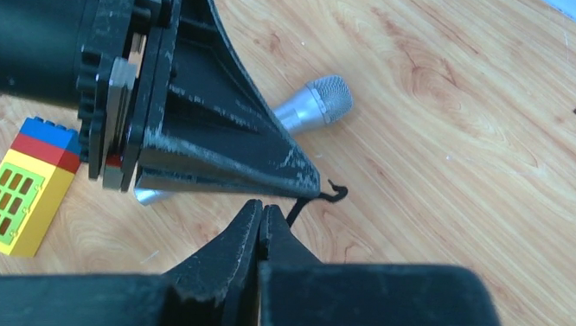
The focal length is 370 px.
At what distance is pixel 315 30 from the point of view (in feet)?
1.388

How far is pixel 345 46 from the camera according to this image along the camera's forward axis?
0.413m

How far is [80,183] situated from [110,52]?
340 millimetres

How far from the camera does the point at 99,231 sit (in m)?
0.382

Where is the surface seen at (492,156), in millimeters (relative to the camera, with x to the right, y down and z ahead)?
(198, -6, 362)

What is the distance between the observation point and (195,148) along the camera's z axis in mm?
132

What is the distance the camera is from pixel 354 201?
0.364 m

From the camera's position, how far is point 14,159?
380mm

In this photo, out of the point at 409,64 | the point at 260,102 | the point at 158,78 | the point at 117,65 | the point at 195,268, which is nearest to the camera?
the point at 195,268

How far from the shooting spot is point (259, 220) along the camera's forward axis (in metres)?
0.122

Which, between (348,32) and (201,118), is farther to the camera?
(348,32)

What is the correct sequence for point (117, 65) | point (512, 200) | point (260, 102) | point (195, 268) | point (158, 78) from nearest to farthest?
point (195, 268) < point (117, 65) < point (158, 78) < point (260, 102) < point (512, 200)

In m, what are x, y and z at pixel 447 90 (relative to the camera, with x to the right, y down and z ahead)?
(0.165, -0.075, 0.387)

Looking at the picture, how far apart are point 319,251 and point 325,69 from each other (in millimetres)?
194

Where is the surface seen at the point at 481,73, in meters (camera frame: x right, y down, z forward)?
(0.200, -0.093, 0.388)

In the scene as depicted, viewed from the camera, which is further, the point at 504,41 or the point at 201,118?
the point at 504,41

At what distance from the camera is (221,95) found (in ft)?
0.511

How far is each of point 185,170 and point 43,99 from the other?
0.058 m

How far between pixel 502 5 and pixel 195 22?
387mm

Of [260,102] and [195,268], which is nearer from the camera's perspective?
[195,268]

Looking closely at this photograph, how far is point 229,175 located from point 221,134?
18 mm

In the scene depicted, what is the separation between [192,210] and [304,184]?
24.1cm

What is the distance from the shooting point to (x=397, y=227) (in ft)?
1.159
